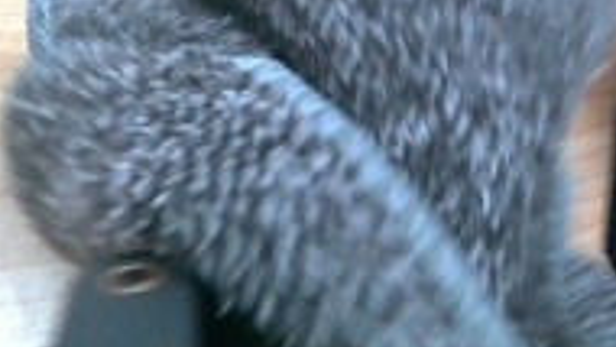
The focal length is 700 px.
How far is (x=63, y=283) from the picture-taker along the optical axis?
0.493 feet

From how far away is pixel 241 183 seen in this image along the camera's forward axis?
0.258 feet

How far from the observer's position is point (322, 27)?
88 millimetres

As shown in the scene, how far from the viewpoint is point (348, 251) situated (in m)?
0.073

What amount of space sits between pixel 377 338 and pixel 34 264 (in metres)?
0.101

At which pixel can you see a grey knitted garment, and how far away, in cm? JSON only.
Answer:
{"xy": [384, 222], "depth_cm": 7.3}

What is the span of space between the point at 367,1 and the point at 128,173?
0.036 m

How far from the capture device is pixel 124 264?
0.267 feet

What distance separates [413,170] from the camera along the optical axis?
8.3 cm

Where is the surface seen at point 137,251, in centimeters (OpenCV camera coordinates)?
(-1.9, 0.9, 8.4)

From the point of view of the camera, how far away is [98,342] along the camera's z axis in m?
0.069

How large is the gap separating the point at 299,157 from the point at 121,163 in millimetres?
23

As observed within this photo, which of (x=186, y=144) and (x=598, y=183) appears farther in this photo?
(x=598, y=183)

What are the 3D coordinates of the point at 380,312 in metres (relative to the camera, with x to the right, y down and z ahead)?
(0.008, 0.014, 0.071)

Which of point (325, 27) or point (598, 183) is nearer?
point (325, 27)

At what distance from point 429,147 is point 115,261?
0.125ft

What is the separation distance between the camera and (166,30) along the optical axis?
0.315ft
